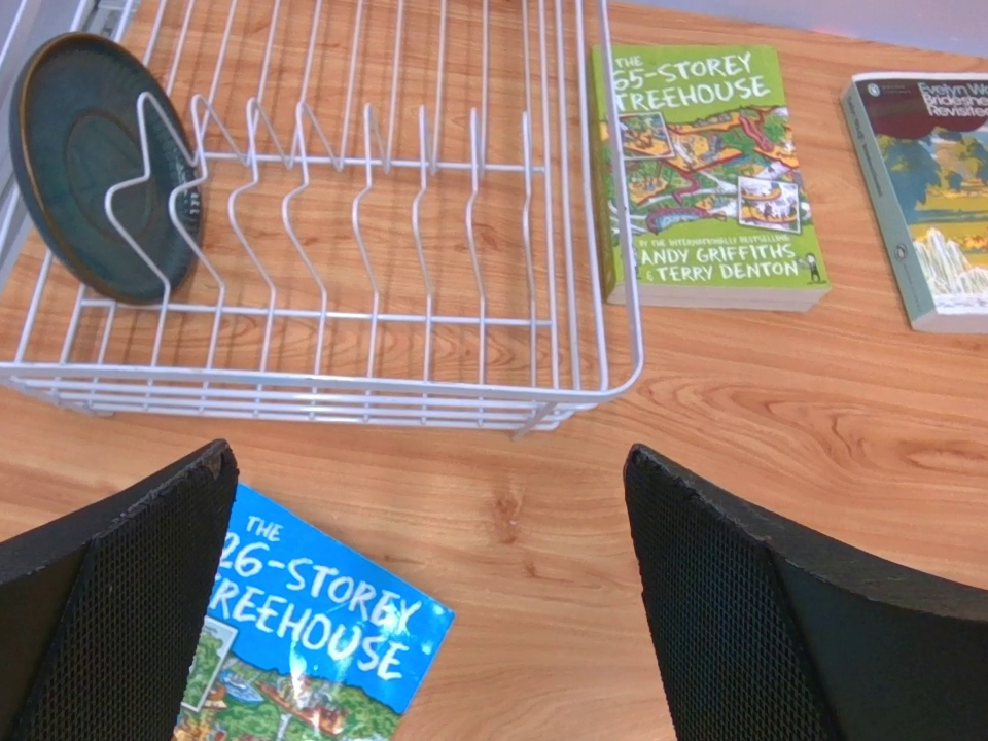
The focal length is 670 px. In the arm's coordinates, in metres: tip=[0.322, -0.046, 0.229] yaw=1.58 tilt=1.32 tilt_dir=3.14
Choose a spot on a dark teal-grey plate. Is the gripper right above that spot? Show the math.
Dark teal-grey plate: pixel (81, 80)
Where the gripper would land: (416, 586)
Gap right in the picture: about -0.176 m
Gap up in the picture: about 0.233 m
Picture right, in the arm's axes = (cos(yaw), sin(yaw)) = (cos(1.58), sin(1.58)) = (-0.009, 1.000)
Picture up, in the arm's axes = (-sin(yaw), cos(yaw)) = (-1.000, -0.009)
Move = gap right * picture right + gap up * picture up = -0.176 * (-0.009, 1.000) + 0.233 * (-1.000, -0.009) = (-0.231, -0.178) m
New position = tip + move = (0.322, -0.046) + (-0.231, -0.178) = (0.091, -0.224) m
Length of the move = sqrt((-0.231)^2 + (-0.178)^2) = 0.292 m
Lined up (within 0.02 m)? 0.292 >= 0.02, so no
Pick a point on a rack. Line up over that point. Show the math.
Rack: pixel (388, 300)
Where the gripper would land: (416, 586)
Gap right in the picture: about -0.019 m
Gap up in the picture: about 0.172 m
Picture right, in the arm's axes = (cos(yaw), sin(yaw)) = (cos(1.58), sin(1.58)) = (-0.009, 1.000)
Picture up, in the arm's axes = (-sin(yaw), cos(yaw)) = (-1.000, -0.009)
Move = gap right * picture right + gap up * picture up = -0.019 * (-0.009, 1.000) + 0.172 * (-1.000, -0.009) = (-0.172, -0.021) m
New position = tip + move = (0.322, -0.046) + (-0.172, -0.021) = (0.150, -0.067) m
Length of the move = sqrt((-0.172)^2 + (-0.021)^2) = 0.173 m
Lined up before the move (within 0.02 m)? 0.173 >= 0.02, so no
